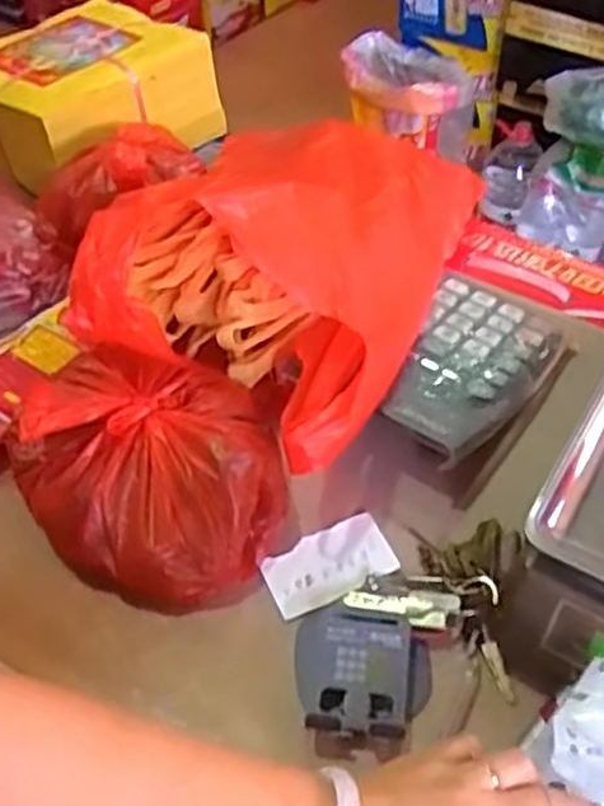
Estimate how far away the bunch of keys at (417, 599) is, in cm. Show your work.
Edges: (499, 525), (500, 691)
Actual size: about 11.1 cm
Size in pixels = sqrt((500 - 499)^2 + (691 - 525)^2) = 166 px
Focal length: about 840 px
Distance = focal length * actual size / size in pixels = 840 * 11.1 / 166 = 56.2 cm
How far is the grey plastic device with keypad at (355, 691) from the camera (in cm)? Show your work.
Edges: (335, 603), (335, 758)
Actual size: about 9.4 cm
Size in pixels = 758 - 603 = 155 px
Distance = focal length * actual size / size in pixels = 840 * 9.4 / 155 = 50.9 cm
